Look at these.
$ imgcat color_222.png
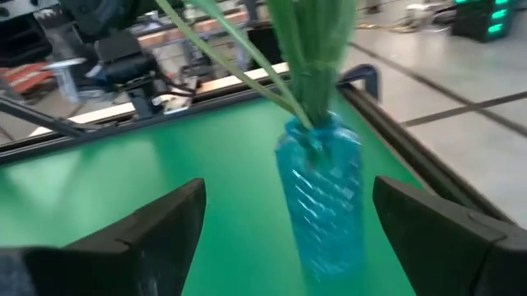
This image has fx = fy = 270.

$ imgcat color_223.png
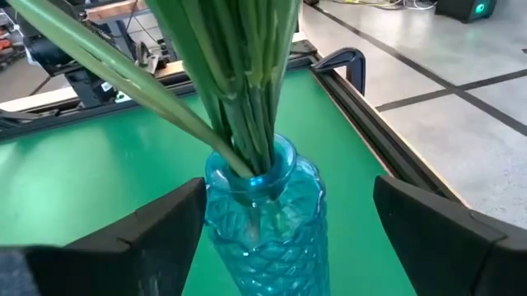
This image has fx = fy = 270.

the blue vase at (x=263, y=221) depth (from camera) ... 10.6 cm
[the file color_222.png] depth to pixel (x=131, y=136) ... 51.2 cm
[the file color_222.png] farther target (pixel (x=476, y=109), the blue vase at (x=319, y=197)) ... pixel (x=476, y=109)
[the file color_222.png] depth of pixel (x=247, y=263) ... 23.9 cm
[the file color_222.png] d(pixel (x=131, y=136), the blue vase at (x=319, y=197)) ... 44.4 cm
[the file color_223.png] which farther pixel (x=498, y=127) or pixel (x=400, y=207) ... pixel (x=498, y=127)
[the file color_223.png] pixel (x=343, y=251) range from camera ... 20.0 cm
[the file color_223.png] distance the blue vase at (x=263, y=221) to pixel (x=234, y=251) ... 1.9 cm
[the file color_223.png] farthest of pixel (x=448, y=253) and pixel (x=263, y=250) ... pixel (x=263, y=250)
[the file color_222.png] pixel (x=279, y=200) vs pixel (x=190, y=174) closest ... pixel (x=279, y=200)
